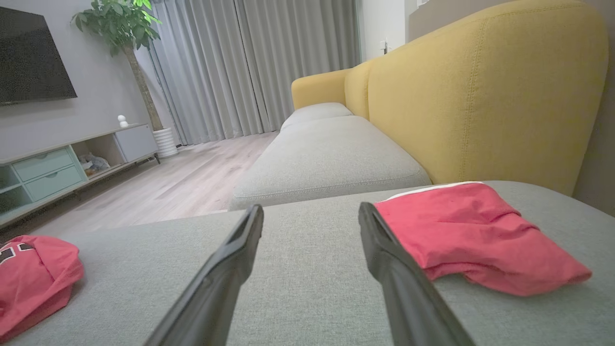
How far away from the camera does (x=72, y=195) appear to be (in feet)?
7.066

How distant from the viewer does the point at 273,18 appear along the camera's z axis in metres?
3.082

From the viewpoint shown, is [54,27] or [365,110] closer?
[365,110]

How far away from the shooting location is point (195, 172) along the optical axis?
2.209 metres

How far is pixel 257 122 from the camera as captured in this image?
11.884 feet

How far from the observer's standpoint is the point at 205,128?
3.687 meters

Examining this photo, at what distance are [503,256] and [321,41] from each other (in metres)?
3.633

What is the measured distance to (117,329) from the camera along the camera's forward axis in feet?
0.775

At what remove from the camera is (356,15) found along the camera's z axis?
9.796ft

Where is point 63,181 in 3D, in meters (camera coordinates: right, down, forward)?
(-1.887, -0.084, 1.752)

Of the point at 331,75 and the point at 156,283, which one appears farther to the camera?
the point at 331,75

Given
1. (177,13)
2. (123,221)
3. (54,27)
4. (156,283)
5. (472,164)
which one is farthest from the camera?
(177,13)

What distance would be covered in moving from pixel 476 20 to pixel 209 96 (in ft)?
12.106

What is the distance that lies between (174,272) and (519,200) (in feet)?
1.663

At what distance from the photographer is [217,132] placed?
3.708 meters

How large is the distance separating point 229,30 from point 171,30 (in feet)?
2.671

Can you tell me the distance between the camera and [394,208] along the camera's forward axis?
308 mm

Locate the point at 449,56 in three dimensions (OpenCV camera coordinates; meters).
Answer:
(0.316, -0.304, 0.520)

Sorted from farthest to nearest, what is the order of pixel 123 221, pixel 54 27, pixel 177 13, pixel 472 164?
pixel 177 13, pixel 54 27, pixel 123 221, pixel 472 164

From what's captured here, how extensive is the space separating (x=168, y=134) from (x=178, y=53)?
123.5cm

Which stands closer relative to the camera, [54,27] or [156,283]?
[156,283]

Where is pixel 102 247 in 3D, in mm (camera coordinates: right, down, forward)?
(-370, 99, 415)

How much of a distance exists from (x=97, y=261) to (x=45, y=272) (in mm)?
67
